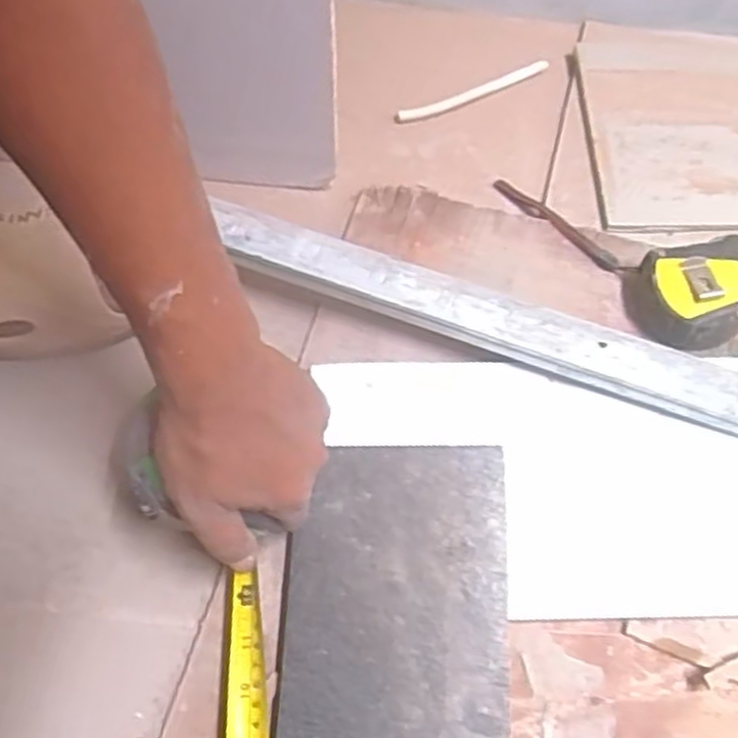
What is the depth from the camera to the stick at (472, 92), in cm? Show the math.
Opposite edges: (395, 122), (549, 66)
Physical span parallel to the image plane ~ 13.2 cm
Apparent span = sqrt((549 - 395)**2 + (122 - 66)**2) = 164 px
Focal length ~ 770 px
Depth = focal length * physical span / apparent span = 770 * 13.2 / 164 = 62.0 cm
